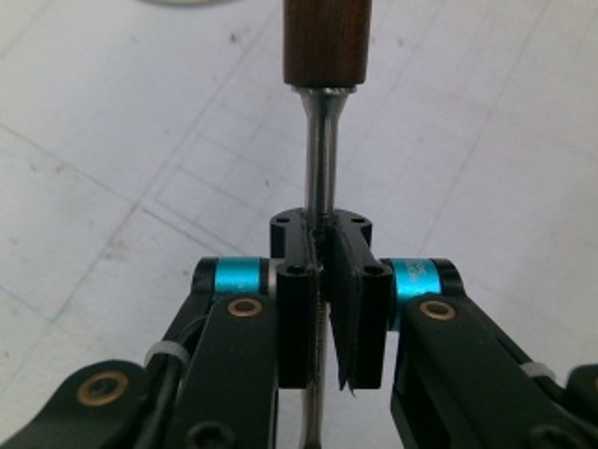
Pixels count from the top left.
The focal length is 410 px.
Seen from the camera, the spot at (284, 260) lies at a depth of 83mm.
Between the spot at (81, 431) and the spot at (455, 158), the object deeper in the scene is the spot at (455, 158).
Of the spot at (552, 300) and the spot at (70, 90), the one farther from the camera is the spot at (70, 90).
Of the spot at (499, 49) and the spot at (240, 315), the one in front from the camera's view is the spot at (240, 315).
